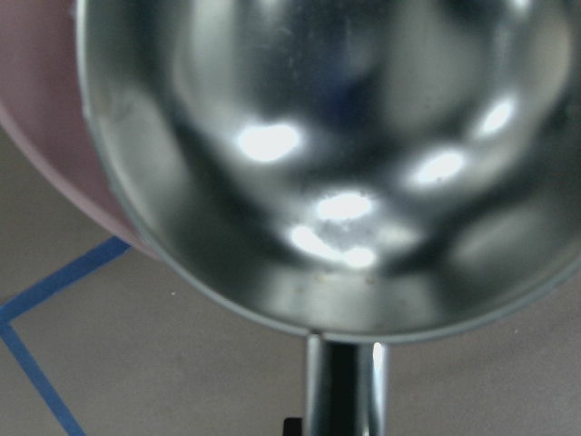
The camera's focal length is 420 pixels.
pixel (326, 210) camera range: 12 cm.
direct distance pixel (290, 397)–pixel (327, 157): 14 cm.
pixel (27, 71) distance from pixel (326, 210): 9 cm.
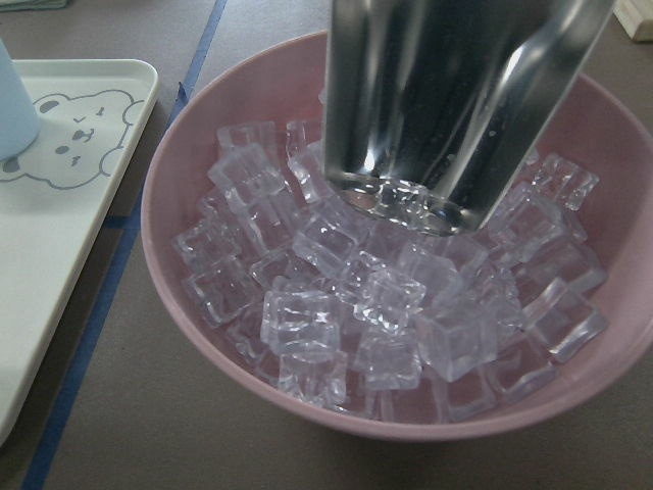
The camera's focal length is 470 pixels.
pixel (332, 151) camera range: 16 cm.
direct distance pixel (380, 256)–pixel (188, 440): 12 cm.
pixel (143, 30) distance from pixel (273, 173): 29 cm.
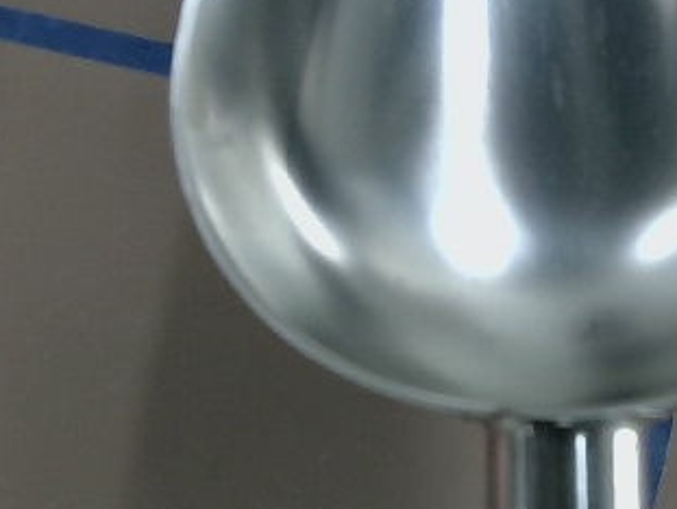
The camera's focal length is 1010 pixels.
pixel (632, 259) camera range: 13 cm.
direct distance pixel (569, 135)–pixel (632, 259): 2 cm.
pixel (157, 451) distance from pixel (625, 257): 21 cm.
